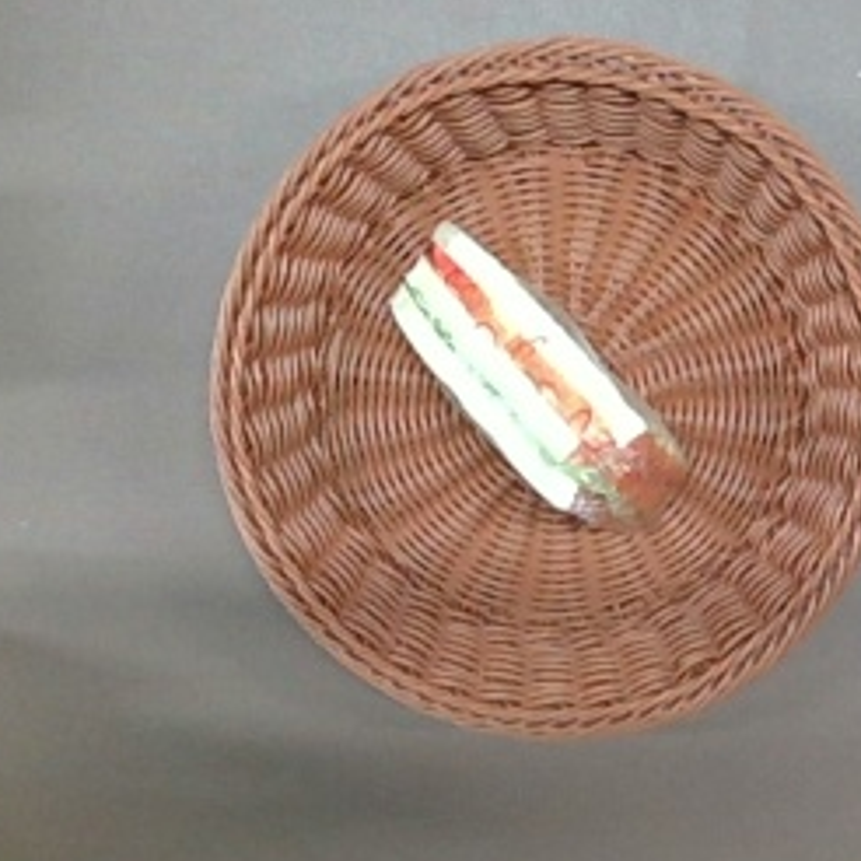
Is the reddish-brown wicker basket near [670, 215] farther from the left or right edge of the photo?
Left.

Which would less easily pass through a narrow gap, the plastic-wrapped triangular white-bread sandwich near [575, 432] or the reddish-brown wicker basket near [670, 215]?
The reddish-brown wicker basket.

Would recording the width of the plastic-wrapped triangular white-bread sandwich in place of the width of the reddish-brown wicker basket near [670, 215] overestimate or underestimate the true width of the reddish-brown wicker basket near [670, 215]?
Underestimate.

